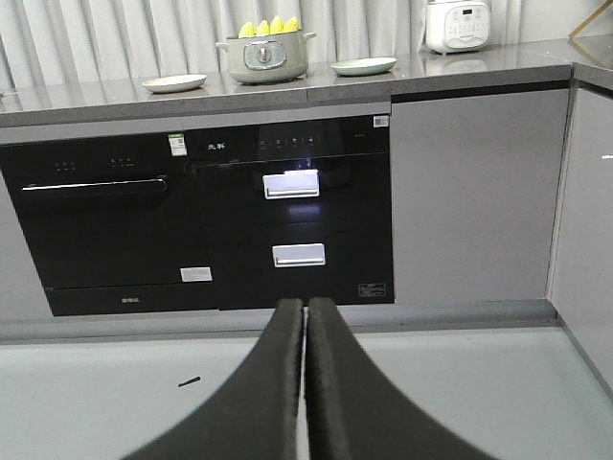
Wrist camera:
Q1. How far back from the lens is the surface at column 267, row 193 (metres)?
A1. 1.416 m.

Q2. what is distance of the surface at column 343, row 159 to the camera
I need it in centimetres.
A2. 135.7 cm.

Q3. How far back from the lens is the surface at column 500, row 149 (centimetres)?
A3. 131.0 cm.

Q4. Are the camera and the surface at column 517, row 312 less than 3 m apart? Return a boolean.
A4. True

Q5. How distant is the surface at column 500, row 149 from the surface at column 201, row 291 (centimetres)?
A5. 101.4 cm.

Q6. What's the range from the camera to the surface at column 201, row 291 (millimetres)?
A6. 1578 mm.

